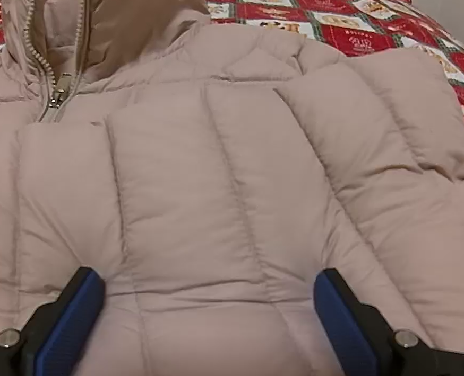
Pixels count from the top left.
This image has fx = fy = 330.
<question>How far into the scene is the beige puffer jacket near (214,196), counting from the camera?
[a] 184 millimeters
[b] 83 millimeters
[c] 273 millimeters
[d] 124 millimeters</question>
<answer>[d]</answer>
<question>Does the point at (89,253) fall at a range of less than 200 millimeters from the camera?
[a] Yes
[b] No</question>
<answer>[a]</answer>
<question>the depth at the point at (185,130)?
[a] 144 millimeters
[b] 310 millimeters</question>
<answer>[a]</answer>
<question>distance from camera to the point at (339,175)?
[a] 231 millimeters
[b] 138 millimeters
[c] 83 millimeters
[d] 386 millimeters</question>
<answer>[b]</answer>
